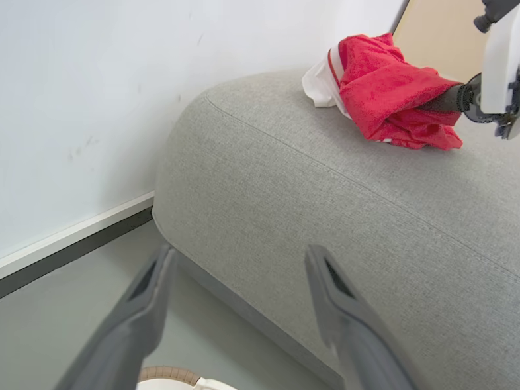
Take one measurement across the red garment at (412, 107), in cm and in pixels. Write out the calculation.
Physical span ≈ 19.0 cm
Edge pixels: (326, 53), (460, 138)
Span in pixels = √((460 − 326)² + (138 − 53)²) = 159 px
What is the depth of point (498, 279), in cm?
29.8
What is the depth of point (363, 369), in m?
0.067
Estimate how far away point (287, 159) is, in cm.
37.4
